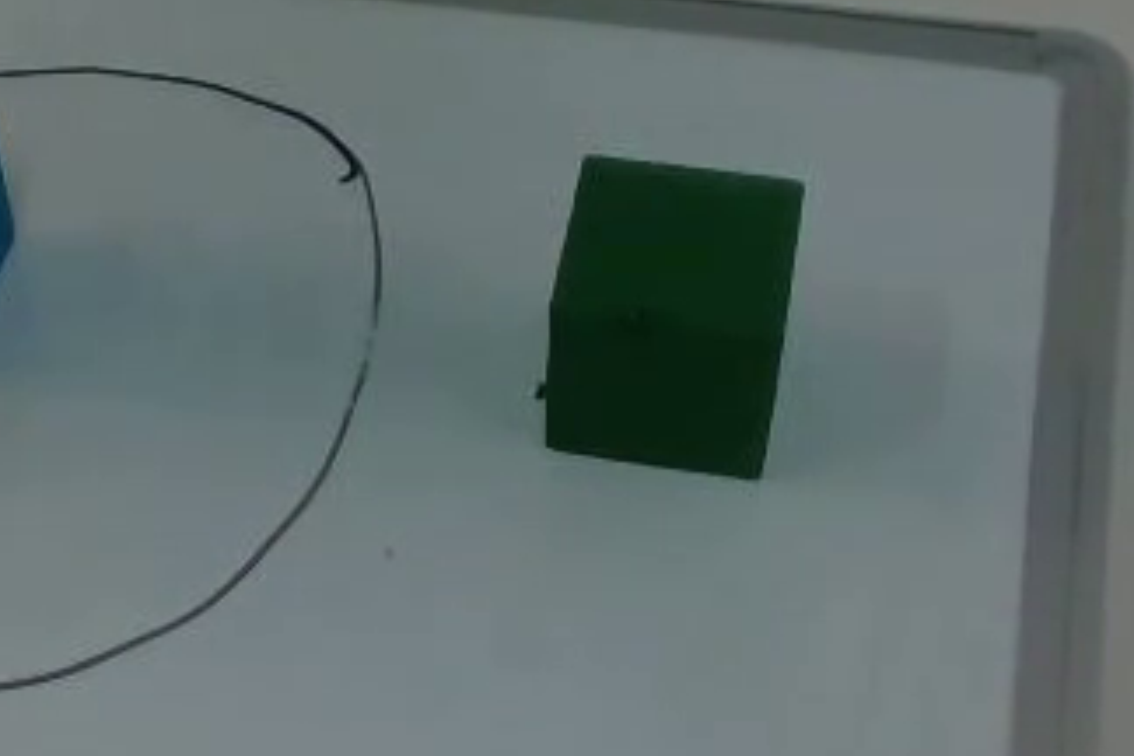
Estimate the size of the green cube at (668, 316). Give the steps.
Physical size ≈ 6.6 cm
Endpoints: (648, 465), (688, 170)
Size in the image = √((688 - 648)² + (465 - 170)²) = 298 px
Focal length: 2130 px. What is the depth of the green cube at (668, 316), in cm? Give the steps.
Depth = focal length · physical size / size in the image = 2130 · 6.6 / 298 = 47.2 cm
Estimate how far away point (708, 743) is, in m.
0.43
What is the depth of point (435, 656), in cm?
45.0
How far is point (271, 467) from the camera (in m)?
0.49
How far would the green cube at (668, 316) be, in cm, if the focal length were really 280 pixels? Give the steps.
Depth = focal length · physical size / size in the image = 280 · 6.6 / 298 = 6.2 cm
